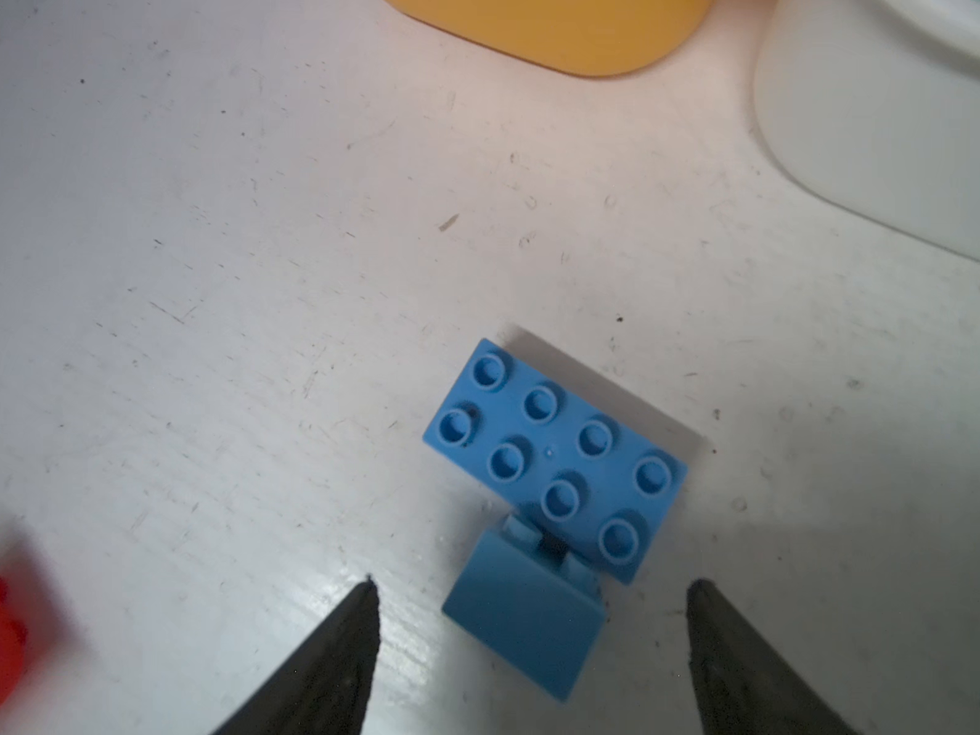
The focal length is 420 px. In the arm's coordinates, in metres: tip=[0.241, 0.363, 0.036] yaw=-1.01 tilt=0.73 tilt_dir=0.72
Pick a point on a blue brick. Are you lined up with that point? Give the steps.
Blue brick: pixel (571, 466)
Spot straight below the gripper: (529, 600)
Gap right in the picture ≈ 0.009 m
Gap up in the picture ≈ 0.028 m
Picture right, in the arm's axes = (cos(yaw), sin(yaw)) = (cos(-1.01), sin(-1.01)) = (0.532, -0.847)
Picture up, in the arm's axes = (-sin(yaw), cos(yaw)) = (0.847, 0.532)
Move = gap right × picture right + gap up × picture up = 0.009 × (0.532, -0.847) + 0.028 × (0.847, 0.532) = (0.029, 0.007) m
New position = tip + move = (0.241, 0.363) + (0.029, 0.007) = (0.270, 0.370) m
Distance to move = √(0.029² + 0.007²) = 0.030 m
Lined up (within 0.02 m)? 0.030 ≥ 0.02, so no
